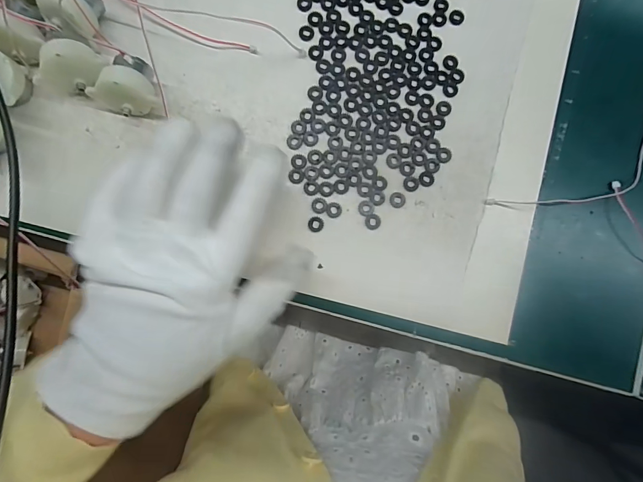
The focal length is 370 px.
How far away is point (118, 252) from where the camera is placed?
0.612 feet

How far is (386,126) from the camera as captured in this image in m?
0.253

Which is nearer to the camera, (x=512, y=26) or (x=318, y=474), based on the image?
(x=318, y=474)

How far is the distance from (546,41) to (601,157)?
0.092 m

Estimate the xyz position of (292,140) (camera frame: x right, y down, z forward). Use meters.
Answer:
(-0.020, -0.069, 0.248)

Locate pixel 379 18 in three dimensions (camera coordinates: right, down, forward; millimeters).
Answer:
(41, -157, 254)

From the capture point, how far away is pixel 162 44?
245 millimetres

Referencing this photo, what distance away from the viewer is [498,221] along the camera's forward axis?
25.4 cm

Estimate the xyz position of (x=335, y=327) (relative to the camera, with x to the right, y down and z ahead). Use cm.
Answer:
(1.3, 8.5, 37.0)

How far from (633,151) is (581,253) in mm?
82

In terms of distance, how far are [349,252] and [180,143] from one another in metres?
0.125

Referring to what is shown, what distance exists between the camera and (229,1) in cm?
24.8

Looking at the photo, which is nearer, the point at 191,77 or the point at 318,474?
the point at 318,474

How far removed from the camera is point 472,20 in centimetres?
25.8

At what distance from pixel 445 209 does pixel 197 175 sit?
163 millimetres

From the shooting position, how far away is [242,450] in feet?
0.766

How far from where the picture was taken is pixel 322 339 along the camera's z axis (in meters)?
0.356

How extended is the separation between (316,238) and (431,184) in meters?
0.087

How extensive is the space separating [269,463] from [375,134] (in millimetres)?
216

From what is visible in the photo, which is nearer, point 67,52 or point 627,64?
point 67,52

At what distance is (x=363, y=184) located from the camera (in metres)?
0.250
